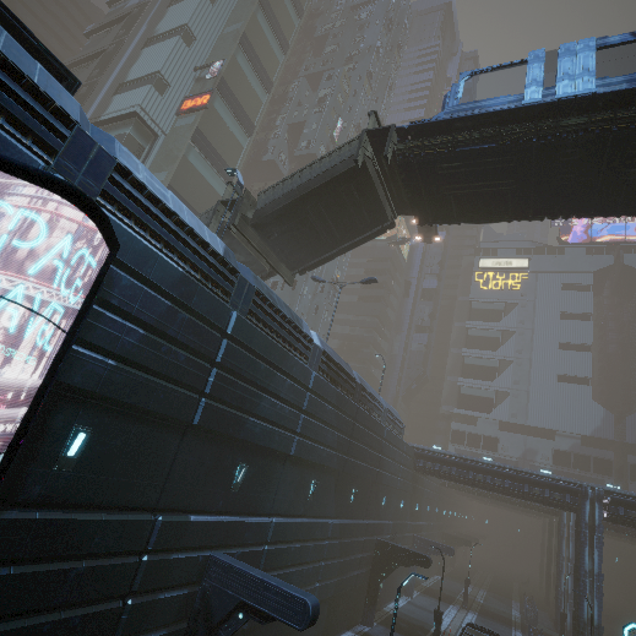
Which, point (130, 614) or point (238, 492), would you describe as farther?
point (238, 492)

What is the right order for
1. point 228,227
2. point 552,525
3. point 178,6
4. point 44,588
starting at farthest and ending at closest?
point 552,525
point 178,6
point 228,227
point 44,588

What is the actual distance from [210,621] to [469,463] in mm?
26447

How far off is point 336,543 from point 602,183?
2011 cm

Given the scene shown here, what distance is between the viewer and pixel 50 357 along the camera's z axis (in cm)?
718

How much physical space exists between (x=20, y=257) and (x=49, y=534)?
17.8ft

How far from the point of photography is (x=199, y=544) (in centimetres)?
1149

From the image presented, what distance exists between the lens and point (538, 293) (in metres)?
76.0

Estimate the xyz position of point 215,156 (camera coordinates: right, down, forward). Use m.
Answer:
(-8.97, -14.04, 33.97)

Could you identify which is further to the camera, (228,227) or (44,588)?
(228,227)

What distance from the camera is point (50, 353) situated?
7538mm

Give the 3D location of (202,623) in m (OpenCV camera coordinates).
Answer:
(-3.27, 8.65, 11.09)

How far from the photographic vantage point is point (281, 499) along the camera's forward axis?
15.8 meters

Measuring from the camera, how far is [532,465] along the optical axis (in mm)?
64523

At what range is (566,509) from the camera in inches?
1146

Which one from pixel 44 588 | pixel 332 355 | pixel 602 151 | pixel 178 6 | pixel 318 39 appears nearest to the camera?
pixel 44 588

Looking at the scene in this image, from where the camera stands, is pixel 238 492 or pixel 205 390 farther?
pixel 238 492

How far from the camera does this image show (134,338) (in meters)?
9.13

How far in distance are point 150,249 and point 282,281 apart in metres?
34.9

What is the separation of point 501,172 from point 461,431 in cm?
6460

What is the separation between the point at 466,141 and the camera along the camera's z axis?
1464cm

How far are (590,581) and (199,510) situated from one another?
31345 mm

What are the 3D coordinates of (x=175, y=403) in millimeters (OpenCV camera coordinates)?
(-3776, 2278, 10361)
